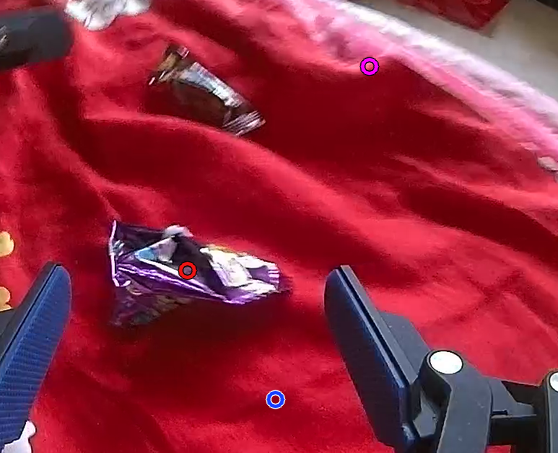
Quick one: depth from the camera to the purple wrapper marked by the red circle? 15.7 centimeters
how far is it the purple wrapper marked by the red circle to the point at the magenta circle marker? 14.0 centimeters
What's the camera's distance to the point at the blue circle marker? 14.4 centimeters
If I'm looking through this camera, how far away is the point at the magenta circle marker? 21.7 centimeters
